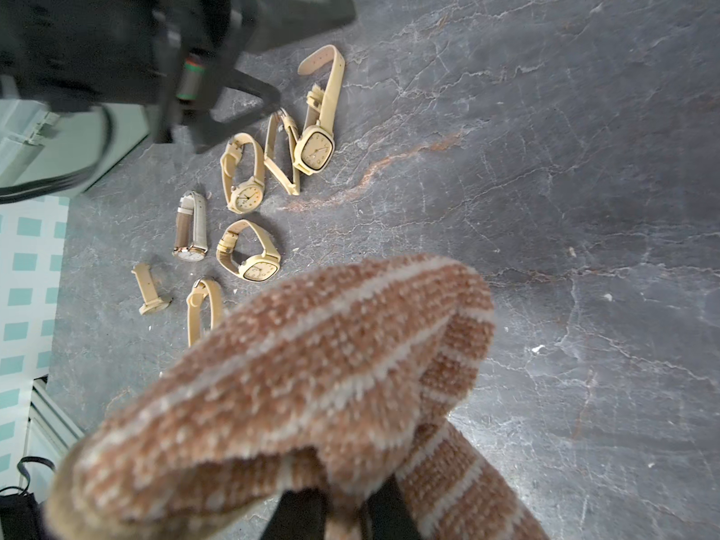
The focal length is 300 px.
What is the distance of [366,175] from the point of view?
0.26 m

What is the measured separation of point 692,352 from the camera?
17.4 centimetres

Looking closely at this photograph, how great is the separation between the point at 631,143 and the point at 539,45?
8.3 centimetres

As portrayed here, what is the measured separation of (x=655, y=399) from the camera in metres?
0.18

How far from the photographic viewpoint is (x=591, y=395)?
0.19 metres

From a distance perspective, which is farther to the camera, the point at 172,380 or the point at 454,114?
the point at 454,114

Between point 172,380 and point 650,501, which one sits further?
point 650,501

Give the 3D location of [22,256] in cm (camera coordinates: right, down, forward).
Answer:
(-60.8, -2.3, 50.2)

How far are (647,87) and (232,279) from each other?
13.85 inches

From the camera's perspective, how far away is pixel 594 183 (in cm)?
19.3

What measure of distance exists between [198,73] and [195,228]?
0.22 metres

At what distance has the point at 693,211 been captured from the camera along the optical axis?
0.17 metres

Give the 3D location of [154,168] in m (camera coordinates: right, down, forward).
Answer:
(-0.283, -0.131, 0.393)

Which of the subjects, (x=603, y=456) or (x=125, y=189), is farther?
(x=125, y=189)

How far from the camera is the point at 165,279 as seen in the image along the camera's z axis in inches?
14.81

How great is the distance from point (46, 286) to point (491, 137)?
77.3cm

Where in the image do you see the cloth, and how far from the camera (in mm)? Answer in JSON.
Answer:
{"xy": [312, 375], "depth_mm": 52}

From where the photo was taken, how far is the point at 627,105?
0.612 feet
